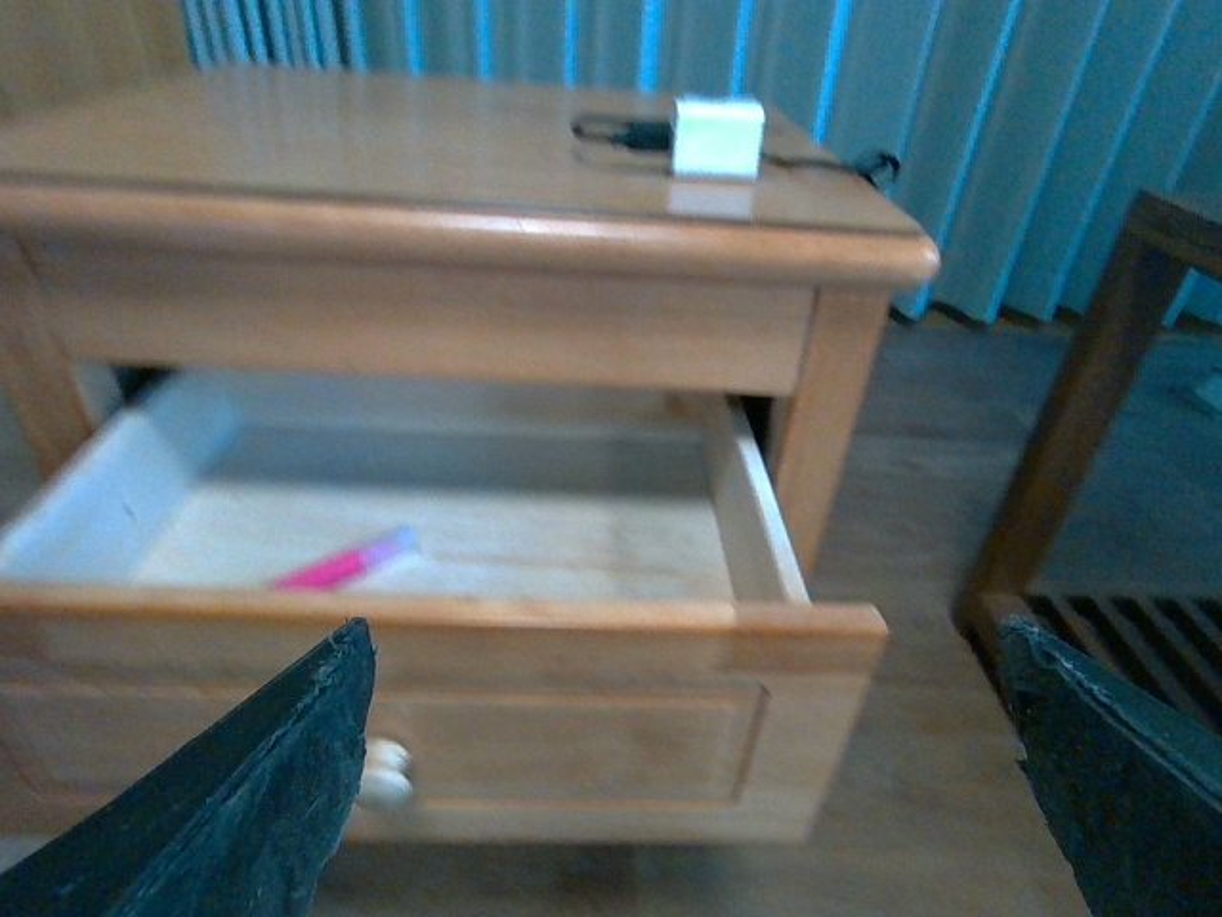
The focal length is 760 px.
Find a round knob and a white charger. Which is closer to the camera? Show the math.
Round knob: pixel (388, 763), depth ~ 28.7 cm
White charger: pixel (718, 132), depth ~ 40.5 cm
Compare the depths: 28.7 < 40.5
Closer: round knob
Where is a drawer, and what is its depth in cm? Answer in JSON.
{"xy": [613, 663], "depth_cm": 27.2}
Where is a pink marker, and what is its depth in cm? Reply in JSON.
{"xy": [333, 572], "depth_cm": 41.4}
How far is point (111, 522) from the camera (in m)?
0.386
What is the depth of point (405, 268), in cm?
35.2
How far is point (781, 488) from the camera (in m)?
0.437
